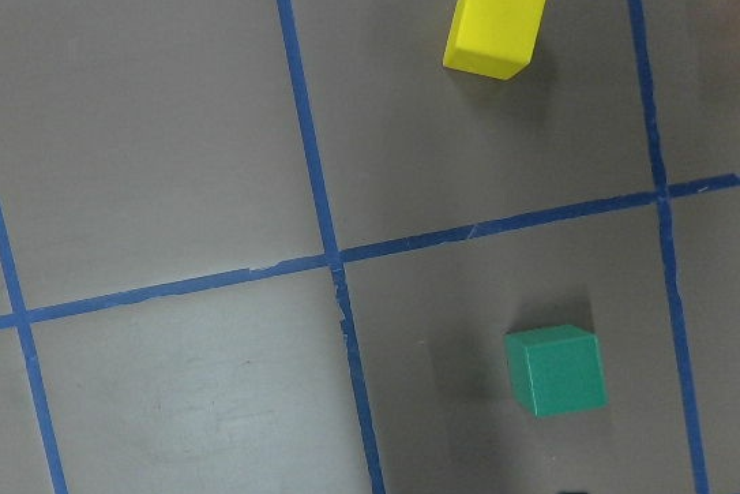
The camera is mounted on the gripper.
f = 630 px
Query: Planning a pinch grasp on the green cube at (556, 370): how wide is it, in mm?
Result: Approx. 60 millimeters
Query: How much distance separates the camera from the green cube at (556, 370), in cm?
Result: Approx. 42.2 centimeters
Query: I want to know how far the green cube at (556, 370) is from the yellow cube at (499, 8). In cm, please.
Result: Approx. 23.7 centimeters
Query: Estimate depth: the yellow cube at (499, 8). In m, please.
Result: Approx. 0.398 meters
